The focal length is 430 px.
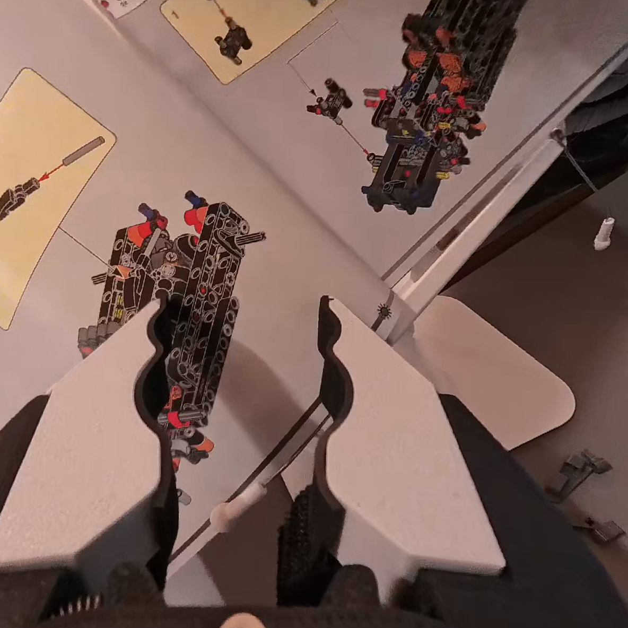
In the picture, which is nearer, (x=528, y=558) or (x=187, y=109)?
(x=528, y=558)

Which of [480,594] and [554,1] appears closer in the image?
[480,594]

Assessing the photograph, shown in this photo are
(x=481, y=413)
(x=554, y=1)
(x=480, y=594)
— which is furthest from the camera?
(x=481, y=413)

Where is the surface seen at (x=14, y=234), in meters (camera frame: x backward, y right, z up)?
(-0.141, -0.108, 0.028)

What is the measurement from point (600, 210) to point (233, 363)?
19.91 inches

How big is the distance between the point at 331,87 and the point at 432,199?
0.071 meters

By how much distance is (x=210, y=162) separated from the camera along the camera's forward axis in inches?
6.02

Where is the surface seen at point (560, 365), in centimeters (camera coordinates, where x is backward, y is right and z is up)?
(-37.7, 19.2, -4.4)

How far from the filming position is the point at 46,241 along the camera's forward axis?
141 millimetres

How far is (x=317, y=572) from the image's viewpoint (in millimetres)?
269

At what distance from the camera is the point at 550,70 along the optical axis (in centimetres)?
26.2

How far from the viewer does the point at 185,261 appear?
146 millimetres

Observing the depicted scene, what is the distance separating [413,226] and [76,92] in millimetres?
153

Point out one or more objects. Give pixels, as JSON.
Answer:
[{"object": "instruction booklet", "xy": [233, 113]}]

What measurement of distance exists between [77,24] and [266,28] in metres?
0.078

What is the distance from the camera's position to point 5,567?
0.051 meters

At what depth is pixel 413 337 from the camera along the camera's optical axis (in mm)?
418

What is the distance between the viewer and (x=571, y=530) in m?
0.070
